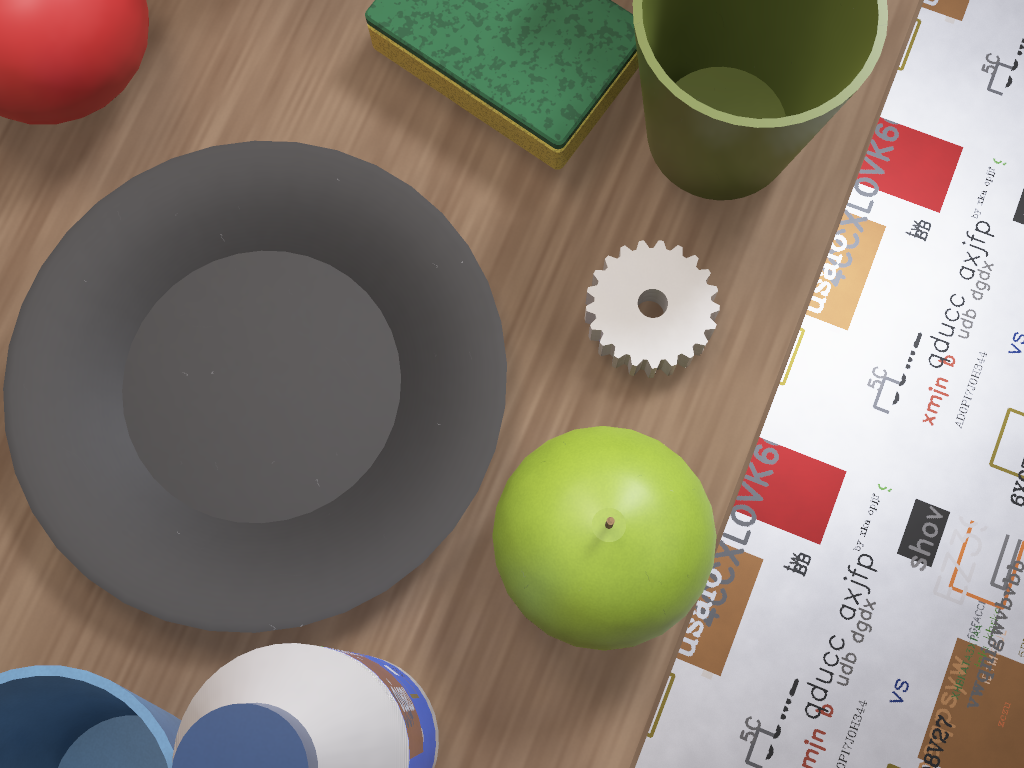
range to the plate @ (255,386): 0.49 m.
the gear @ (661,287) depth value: 0.49 m.
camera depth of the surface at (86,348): 0.49 m.
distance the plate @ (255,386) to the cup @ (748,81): 0.22 m.
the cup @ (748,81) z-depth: 0.52 m.
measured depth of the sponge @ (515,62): 0.50 m.
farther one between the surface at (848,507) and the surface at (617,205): The surface at (848,507).
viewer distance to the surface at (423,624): 0.48 m.
